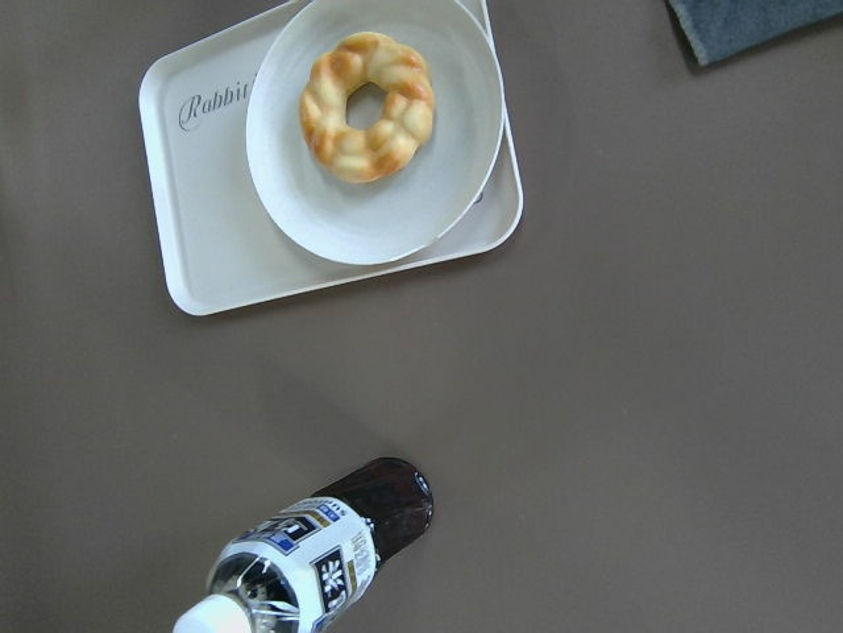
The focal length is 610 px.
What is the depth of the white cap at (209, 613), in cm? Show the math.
Physical span ≈ 2.6 cm
Endpoints: (185, 613), (245, 613)
Span in the image = 245 - 185 = 60 px
Depth = focal length · physical span / span in the image = 610 · 2.6 / 60 = 26.4 cm
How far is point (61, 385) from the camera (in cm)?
57.7
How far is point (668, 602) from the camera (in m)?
0.386
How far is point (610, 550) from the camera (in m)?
0.398
